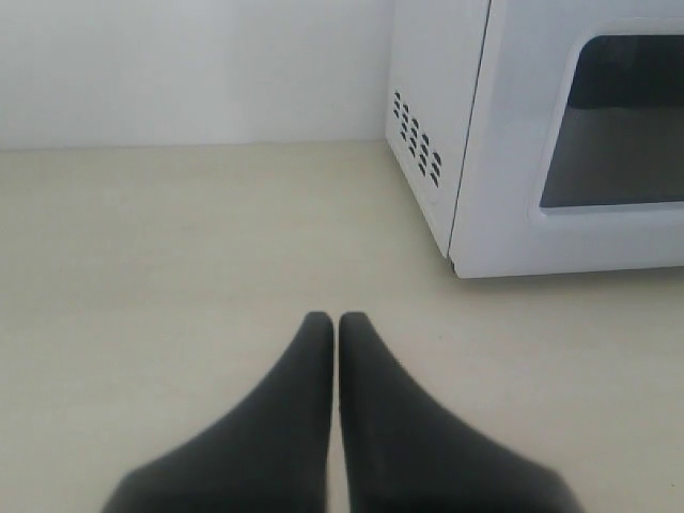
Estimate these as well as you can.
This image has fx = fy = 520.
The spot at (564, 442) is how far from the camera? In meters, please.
0.314 metres
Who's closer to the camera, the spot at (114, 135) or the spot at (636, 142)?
the spot at (636, 142)
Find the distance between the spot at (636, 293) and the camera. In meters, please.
0.432 metres
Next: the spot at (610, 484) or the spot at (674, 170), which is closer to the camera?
the spot at (610, 484)
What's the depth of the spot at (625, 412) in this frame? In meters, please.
0.333 metres
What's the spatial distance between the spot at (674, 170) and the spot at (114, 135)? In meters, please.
0.585 metres
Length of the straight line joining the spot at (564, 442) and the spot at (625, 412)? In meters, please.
0.051 metres
